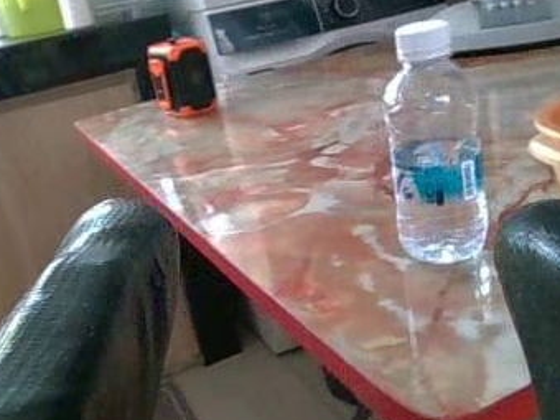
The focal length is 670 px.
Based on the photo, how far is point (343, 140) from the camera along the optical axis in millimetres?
669

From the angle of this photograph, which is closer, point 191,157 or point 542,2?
point 191,157

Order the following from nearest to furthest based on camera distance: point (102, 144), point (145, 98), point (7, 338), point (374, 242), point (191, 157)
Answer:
point (7, 338) < point (374, 242) < point (191, 157) < point (102, 144) < point (145, 98)

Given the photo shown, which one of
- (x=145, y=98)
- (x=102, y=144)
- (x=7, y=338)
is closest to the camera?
(x=7, y=338)

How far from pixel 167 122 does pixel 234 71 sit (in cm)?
43.8

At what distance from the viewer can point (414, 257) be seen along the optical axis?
0.409 meters

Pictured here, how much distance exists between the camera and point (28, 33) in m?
1.363

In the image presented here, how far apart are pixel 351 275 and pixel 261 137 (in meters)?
0.356

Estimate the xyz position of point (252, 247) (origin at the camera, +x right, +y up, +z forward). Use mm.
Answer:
(-19, -26, 474)

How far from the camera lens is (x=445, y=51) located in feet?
1.212

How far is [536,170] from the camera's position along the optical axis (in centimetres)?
51.2

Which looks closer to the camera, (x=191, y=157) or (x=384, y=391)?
(x=384, y=391)

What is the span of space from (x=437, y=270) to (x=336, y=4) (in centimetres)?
108.2

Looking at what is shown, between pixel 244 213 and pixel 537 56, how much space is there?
544 mm

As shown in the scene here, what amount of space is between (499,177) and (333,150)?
0.598ft

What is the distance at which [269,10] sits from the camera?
133.1cm

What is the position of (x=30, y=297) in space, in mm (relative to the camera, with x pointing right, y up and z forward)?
(-27, -10, 74)

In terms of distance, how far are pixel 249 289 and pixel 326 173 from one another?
0.182 metres

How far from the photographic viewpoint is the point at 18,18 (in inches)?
52.93

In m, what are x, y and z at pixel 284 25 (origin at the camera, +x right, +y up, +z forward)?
(0.009, 0.372, 1.342)

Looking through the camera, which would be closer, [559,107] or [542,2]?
[559,107]

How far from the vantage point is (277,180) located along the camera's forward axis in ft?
1.948

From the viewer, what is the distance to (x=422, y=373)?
0.308 metres
